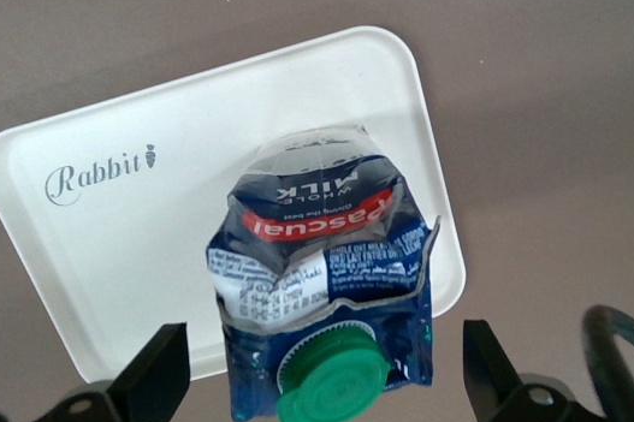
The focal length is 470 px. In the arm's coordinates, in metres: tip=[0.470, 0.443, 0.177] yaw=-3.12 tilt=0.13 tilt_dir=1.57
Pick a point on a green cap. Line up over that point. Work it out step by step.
Green cap: pixel (336, 373)
Where the gripper would land: (326, 328)
Error right in the image ≈ 0.005 m
Error up in the image ≈ 0.010 m, ignoring height (the point only appears below the landing spot because of the viewpoint)
Image right, in the arm's axes = (cos(yaw), sin(yaw)) = (cos(-3.12), sin(-3.12)) = (-1.000, -0.022)
Image up, in the arm's axes = (-sin(yaw), cos(yaw)) = (0.022, -1.000)
Move = error right × image right + error up × image up = 0.005 × (-1.000, -0.022) + 0.010 × (0.022, -1.000) = (-0.005, -0.010) m
New position = tip + move = (0.470, 0.443) + (-0.005, -0.010) = (0.465, 0.433) m
Length of the move = √((-0.005)² + (-0.010)²) = 0.011 m
Lined up before the move (within 0.02 m)? 0.011 < 0.02, so yes
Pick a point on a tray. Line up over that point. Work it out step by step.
Tray: pixel (108, 190)
Where the gripper would land: (326, 328)
Error right in the image ≈ -0.160 m
Error up in the image ≈ 0.001 m
Image right, in the arm's axes = (cos(yaw), sin(yaw)) = (cos(-3.12), sin(-3.12)) = (-1.000, -0.022)
Image up, in the arm's axes = (-sin(yaw), cos(yaw)) = (0.022, -1.000)
Move = error right × image right + error up × image up = -0.160 × (-1.000, -0.022) + 0.001 × (0.022, -1.000) = (0.160, 0.003) m
New position = tip + move = (0.470, 0.443) + (0.160, 0.003) = (0.630, 0.446) m
Length of the move = √(0.160² + 0.003²) = 0.160 m
Lined up before the move (within 0.02 m)? 0.160 ≥ 0.02, so no
